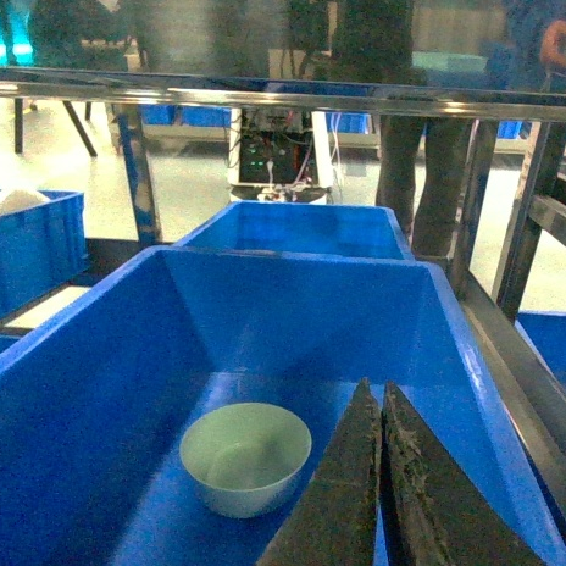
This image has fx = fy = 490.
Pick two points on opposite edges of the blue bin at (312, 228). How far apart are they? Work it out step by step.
Physical span: about 32.2 cm
Edges: (204, 224), (401, 233)
Span in pixels = sqrt((401 - 204)^2 + (233 - 224)^2) = 197 px
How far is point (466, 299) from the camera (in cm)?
93.5
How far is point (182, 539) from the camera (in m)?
0.403
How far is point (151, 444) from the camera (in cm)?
50.6
